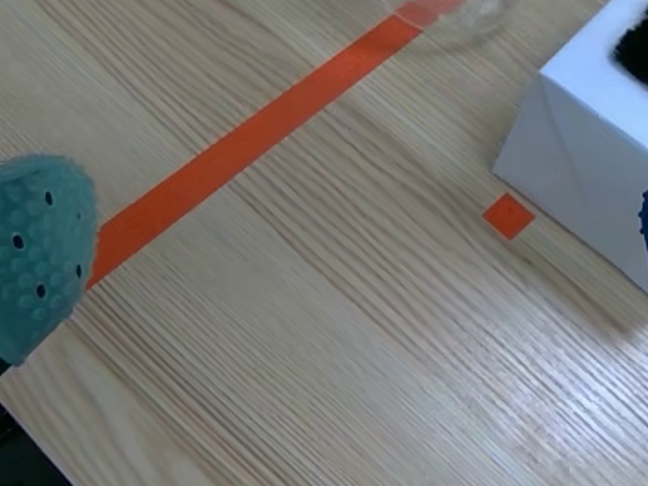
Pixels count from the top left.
Operator: Is it the case that pixel <566, 466> is closer to the camera than pixel <479, 63>? Write 1 for yes and 0 for no.
Robot: 1
Operator: Pixel <252, 380> — depth, in cm?
Robot: 30.1 centimeters.
Operator: Is pixel <104, 37> less than 20 centimeters from the camera? Write 1 for yes and 0 for no.
Robot: 0
